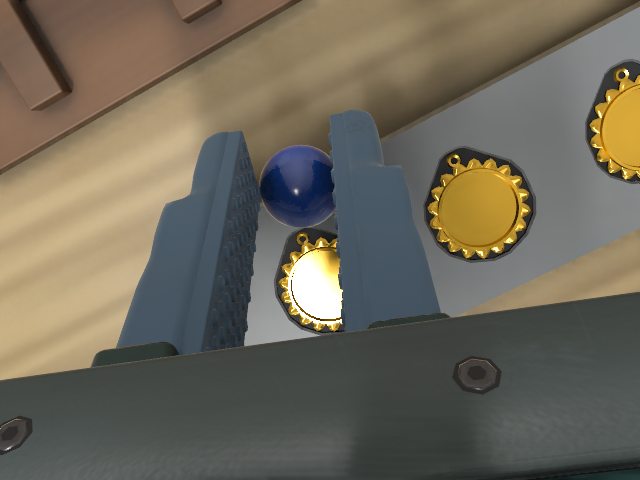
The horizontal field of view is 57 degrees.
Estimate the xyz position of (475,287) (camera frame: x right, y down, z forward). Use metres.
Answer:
(0.051, 0.016, 0.193)

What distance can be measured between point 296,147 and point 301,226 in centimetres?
2.1

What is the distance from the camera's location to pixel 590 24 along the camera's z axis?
19.8 centimetres

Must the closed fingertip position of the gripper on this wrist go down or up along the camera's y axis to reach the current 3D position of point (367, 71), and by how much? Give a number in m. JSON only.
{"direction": "up", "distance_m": 0.037}

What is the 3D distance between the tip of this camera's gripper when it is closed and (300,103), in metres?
0.063

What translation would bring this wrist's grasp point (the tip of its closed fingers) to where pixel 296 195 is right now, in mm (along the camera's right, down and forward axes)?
(1, 10, -1)

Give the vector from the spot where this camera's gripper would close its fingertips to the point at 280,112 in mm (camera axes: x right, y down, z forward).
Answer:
(-7, -24, 58)

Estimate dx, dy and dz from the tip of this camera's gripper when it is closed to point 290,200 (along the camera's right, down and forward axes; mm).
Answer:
(-1, 11, 0)

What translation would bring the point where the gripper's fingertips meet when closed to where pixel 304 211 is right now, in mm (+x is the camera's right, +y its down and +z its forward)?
(3, 14, 1)

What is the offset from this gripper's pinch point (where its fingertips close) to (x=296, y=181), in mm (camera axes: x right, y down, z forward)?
(1, 7, -1)

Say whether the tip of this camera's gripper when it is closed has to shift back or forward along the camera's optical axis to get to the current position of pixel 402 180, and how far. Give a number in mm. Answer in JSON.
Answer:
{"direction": "back", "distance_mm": 37}

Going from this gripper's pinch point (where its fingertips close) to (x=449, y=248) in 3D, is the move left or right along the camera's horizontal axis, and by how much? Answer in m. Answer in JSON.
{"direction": "right", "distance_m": 0.049}

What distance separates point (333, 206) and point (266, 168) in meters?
0.020

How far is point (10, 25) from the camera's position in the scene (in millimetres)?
191

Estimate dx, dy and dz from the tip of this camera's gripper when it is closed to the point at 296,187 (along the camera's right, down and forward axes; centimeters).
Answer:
(0.1, 0.8, -0.1)

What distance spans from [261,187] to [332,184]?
0.061ft

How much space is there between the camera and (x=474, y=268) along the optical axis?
19.2 cm

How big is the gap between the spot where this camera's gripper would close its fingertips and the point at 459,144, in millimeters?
61

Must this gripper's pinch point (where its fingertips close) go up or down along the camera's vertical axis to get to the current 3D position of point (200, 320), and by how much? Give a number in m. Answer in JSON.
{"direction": "down", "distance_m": 0.034}

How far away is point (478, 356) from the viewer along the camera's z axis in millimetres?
61
